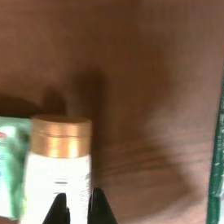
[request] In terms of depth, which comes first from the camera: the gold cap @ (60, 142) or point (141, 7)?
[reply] The gold cap @ (60, 142).
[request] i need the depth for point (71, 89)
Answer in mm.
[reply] Roughly 234 millimeters.
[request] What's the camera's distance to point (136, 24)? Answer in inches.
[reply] Roughly 10.0 inches.
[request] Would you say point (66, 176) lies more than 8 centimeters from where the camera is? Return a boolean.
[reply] True
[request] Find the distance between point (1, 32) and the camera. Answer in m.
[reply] Roughly 0.206 meters.
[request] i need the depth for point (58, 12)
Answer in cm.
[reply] Roughly 22.4 centimeters.
